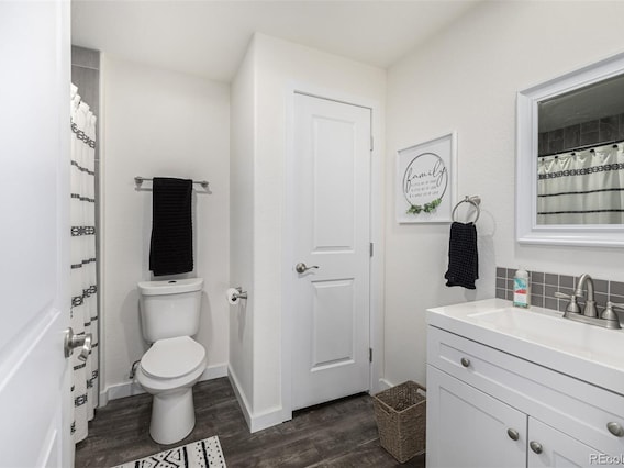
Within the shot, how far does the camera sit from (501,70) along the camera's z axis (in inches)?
60.0

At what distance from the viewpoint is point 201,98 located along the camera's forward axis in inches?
96.4

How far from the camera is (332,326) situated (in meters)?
2.13

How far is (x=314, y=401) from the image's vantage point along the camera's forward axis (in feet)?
6.82

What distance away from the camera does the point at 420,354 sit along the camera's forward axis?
1.95 metres

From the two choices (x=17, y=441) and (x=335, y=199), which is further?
(x=335, y=199)

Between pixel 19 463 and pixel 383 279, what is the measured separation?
6.85ft

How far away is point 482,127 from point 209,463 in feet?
7.44

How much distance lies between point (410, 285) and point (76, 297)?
2.00m

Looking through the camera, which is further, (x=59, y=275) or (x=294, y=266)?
(x=294, y=266)

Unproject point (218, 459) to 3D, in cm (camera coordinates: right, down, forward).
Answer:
(-50, 120, 161)

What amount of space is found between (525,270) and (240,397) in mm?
1911

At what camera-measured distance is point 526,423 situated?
99cm

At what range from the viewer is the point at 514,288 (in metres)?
1.42

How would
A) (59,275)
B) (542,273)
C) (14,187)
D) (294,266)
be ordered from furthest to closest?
(294,266) > (542,273) > (59,275) > (14,187)

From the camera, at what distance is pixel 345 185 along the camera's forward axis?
2157 mm

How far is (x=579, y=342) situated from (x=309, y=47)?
2.12m

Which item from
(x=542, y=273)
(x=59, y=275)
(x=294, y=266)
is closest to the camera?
(x=59, y=275)

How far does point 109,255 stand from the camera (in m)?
2.17

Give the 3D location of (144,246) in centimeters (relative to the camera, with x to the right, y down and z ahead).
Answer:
(-126, 10, 228)

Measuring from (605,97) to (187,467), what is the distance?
2.50m

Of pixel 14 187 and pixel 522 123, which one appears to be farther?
pixel 522 123

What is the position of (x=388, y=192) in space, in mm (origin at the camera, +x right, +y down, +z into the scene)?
(564, -304, 2252)
